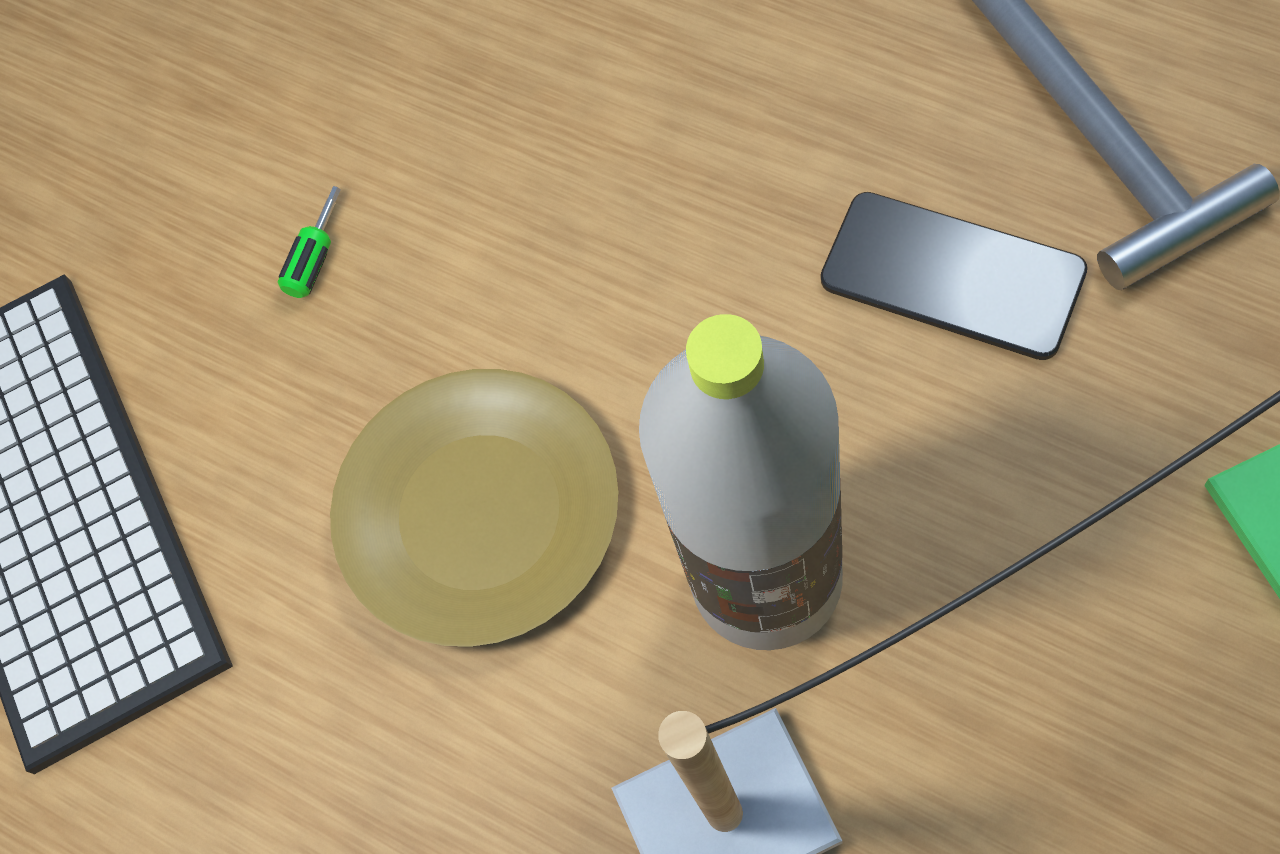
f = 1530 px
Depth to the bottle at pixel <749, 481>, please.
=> 64.6 centimetres
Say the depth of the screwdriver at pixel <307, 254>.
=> 98.7 centimetres
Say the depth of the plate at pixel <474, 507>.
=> 92.5 centimetres
